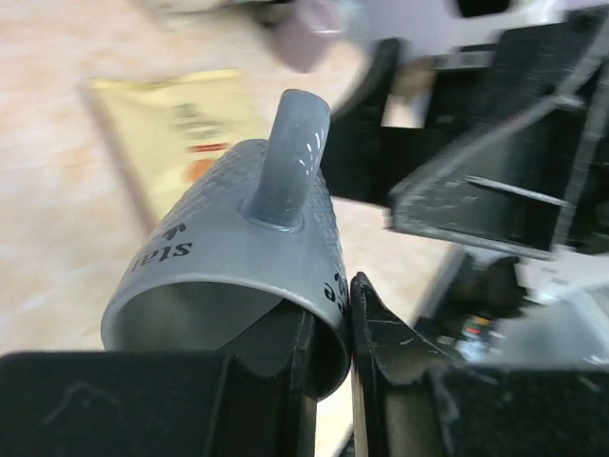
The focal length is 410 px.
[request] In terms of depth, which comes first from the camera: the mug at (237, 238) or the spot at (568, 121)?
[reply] the mug at (237, 238)
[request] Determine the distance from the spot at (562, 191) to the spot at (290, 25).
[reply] 560 millimeters
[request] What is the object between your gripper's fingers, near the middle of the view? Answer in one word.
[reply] Mug
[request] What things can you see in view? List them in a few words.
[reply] Grey mug, yellow packet, blurry pinkish cup, black gripper parts
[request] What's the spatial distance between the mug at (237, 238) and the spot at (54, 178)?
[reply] 424 millimeters
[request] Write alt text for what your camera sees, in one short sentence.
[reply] A black gripper holds a tilted grey mug above a pale surface with a blurry yellow packet behind it.
